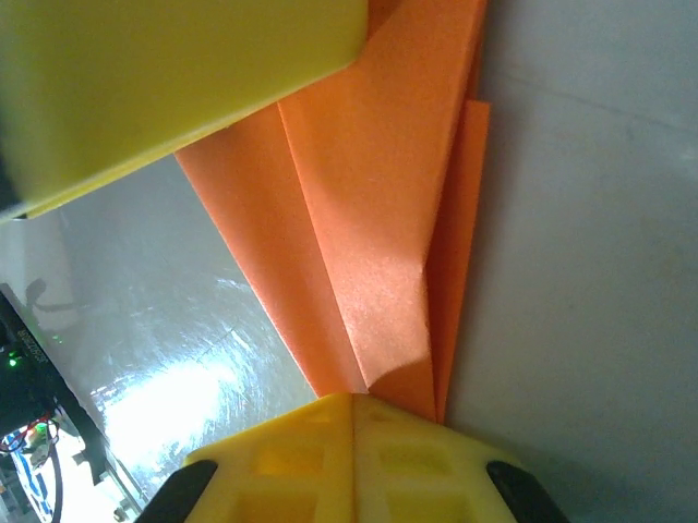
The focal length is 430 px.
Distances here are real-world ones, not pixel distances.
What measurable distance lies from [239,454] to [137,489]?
0.850ft

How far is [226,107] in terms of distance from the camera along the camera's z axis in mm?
38

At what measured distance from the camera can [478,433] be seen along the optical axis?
0.245 ft

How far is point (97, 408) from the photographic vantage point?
271 millimetres

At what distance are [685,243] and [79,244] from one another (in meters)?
0.210

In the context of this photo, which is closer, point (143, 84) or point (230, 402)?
point (143, 84)

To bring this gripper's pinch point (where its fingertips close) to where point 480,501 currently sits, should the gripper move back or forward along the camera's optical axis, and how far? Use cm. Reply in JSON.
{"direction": "back", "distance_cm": 3.8}

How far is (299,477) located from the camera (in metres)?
0.060

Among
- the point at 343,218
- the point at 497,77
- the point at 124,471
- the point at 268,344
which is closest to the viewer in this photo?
the point at 497,77

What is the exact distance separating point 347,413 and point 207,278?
6.2cm

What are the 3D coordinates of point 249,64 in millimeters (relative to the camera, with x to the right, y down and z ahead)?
(-9, -18, 38)

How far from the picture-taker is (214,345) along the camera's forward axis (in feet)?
0.432

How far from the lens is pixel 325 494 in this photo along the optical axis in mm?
57

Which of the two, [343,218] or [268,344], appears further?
[268,344]

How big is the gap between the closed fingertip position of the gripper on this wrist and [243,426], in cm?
5.8

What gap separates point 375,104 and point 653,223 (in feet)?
0.127

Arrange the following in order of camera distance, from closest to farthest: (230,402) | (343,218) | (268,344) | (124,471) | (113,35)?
(113,35) → (343,218) → (268,344) → (230,402) → (124,471)

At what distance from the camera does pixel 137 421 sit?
0.712ft

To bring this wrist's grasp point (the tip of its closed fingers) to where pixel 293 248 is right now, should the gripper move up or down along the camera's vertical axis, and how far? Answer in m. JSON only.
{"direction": "up", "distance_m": 0.036}

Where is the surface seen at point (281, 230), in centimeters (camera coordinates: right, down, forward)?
(-1.3, -0.6, 8.9)

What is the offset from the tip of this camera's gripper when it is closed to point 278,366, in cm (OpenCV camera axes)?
(-1.9, -0.6, 1.7)

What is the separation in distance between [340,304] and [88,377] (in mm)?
241

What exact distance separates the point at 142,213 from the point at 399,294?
0.099 meters

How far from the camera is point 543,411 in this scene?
65mm

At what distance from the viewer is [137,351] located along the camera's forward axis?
0.182m

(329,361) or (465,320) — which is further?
(329,361)

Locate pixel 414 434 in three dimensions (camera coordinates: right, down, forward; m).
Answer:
(0.012, 0.029, 0.073)
